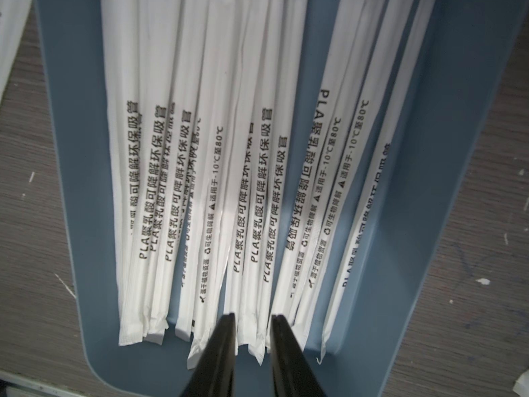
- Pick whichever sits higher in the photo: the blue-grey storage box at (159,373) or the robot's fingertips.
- In the photo, the robot's fingertips appear higher than the blue-grey storage box at (159,373).
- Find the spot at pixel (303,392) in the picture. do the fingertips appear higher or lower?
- The fingertips are higher in the picture.
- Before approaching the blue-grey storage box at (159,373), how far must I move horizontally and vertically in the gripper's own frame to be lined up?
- The gripper should go 2.8 inches left and 3.5 inches down.
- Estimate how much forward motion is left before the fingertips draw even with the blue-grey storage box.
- Roughly 1.1 inches ahead of the tips.
